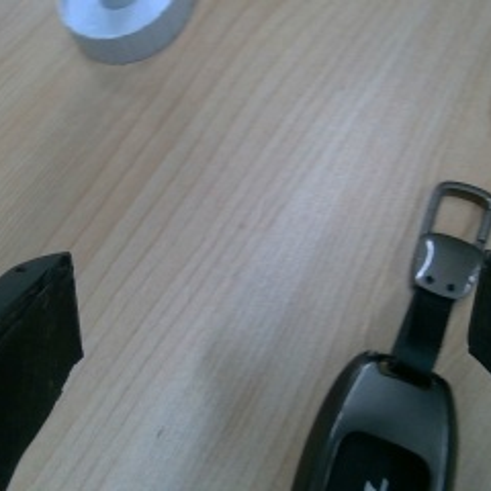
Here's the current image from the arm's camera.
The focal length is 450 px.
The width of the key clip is 2.0 centimetres.
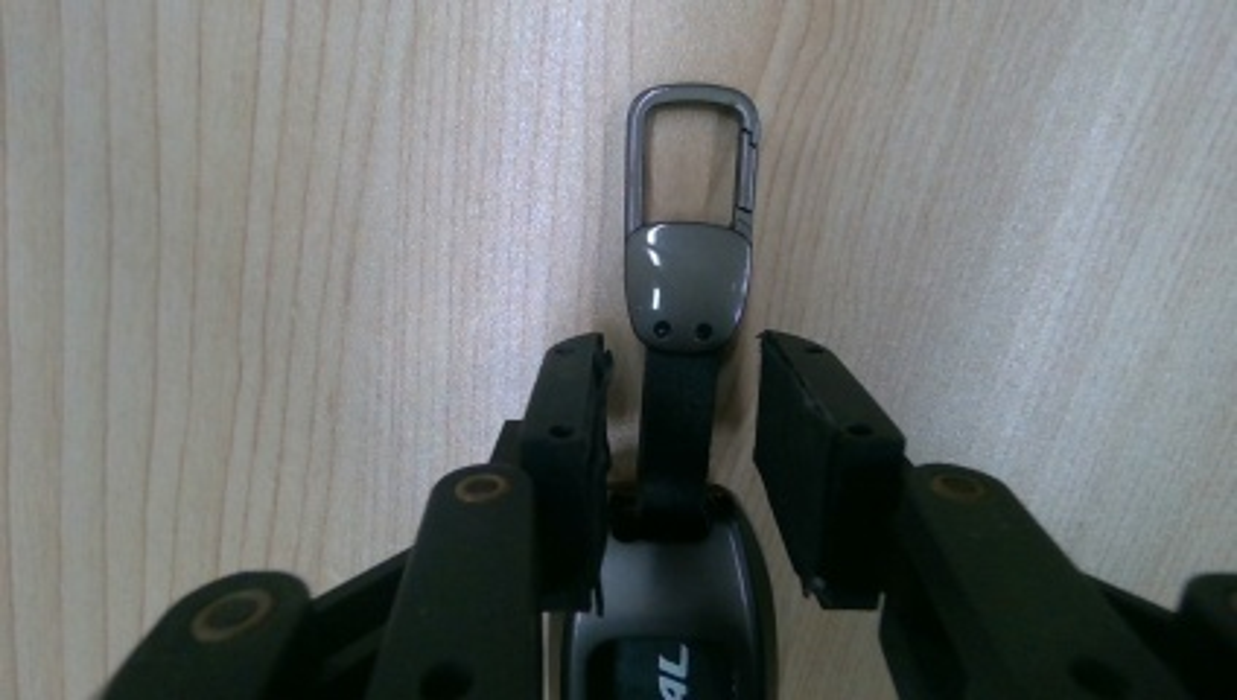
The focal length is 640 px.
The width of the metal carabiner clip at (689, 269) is 2.1 centimetres.
